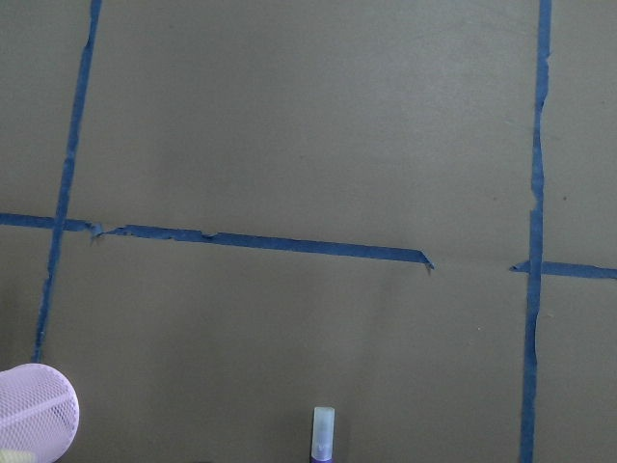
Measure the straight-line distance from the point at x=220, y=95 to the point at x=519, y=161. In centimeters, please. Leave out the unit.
25.9
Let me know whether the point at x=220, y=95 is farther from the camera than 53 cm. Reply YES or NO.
NO
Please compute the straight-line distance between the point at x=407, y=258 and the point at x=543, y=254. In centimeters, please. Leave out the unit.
10.7
